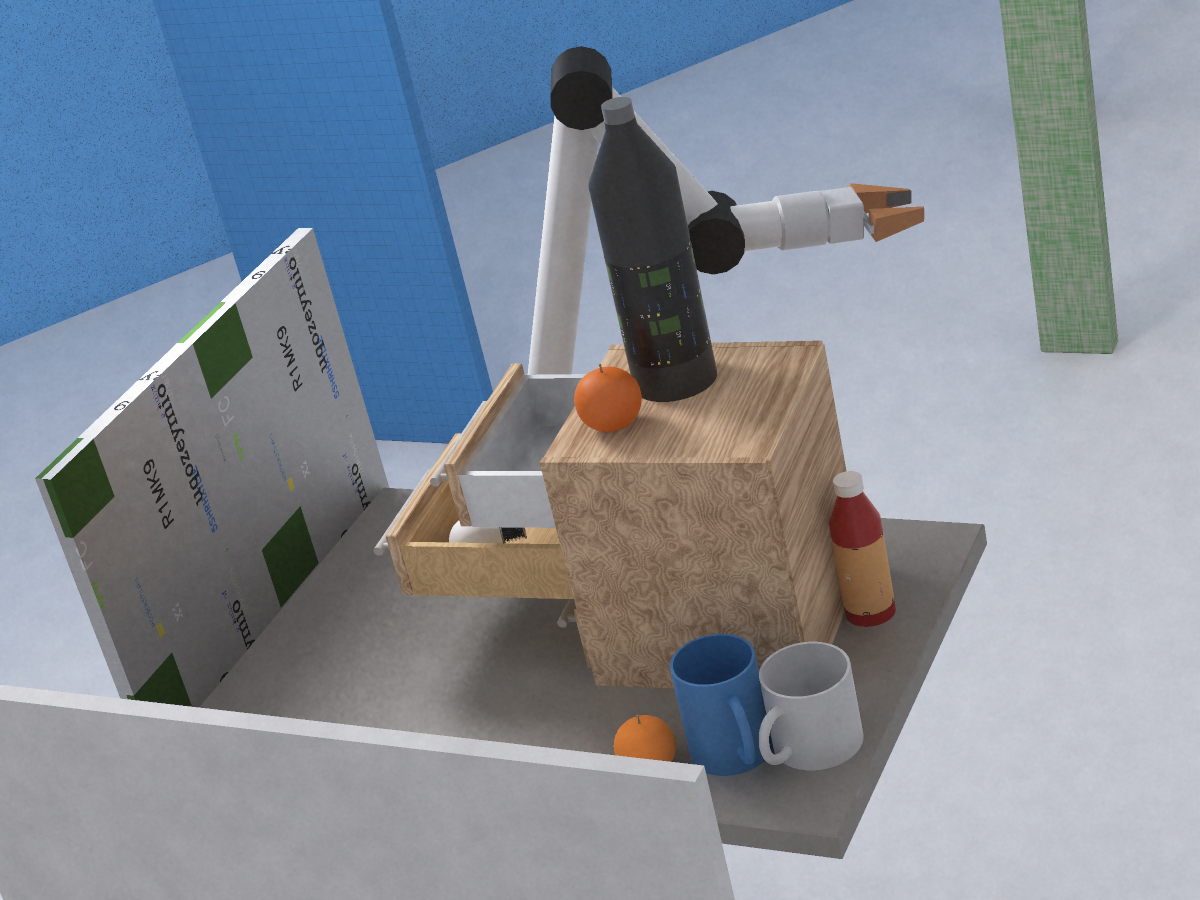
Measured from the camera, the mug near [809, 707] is 2.2 m away.
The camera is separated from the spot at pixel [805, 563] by 2.3 m.
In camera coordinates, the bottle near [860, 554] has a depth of 2.3 m.
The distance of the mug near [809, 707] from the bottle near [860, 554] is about 0.2 m.
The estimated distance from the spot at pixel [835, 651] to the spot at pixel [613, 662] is 0.3 m.
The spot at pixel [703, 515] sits 2.2 m from the camera.
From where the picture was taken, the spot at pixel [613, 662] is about 2.4 m away.
